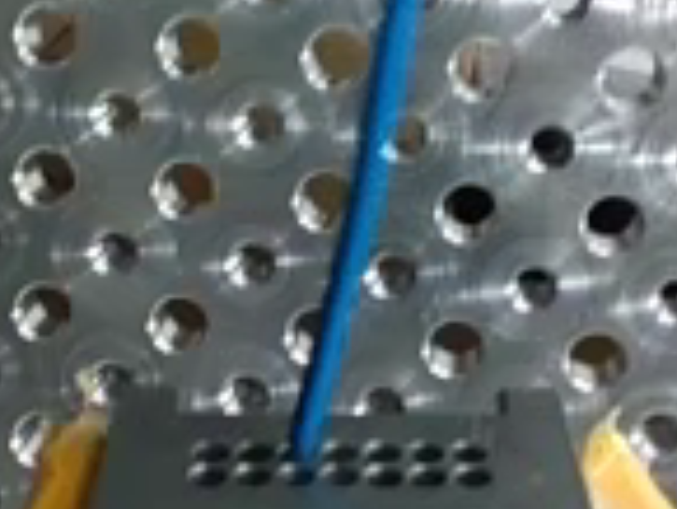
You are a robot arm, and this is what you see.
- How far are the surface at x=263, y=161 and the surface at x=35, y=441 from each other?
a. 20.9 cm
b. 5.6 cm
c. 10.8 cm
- b
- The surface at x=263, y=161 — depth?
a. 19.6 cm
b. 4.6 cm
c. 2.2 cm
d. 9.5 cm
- a
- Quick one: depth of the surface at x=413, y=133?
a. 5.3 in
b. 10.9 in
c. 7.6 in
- c
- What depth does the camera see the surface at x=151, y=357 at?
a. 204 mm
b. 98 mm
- a
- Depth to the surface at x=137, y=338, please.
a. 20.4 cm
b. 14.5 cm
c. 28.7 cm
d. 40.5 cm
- a
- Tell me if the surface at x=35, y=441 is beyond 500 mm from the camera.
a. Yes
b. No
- b
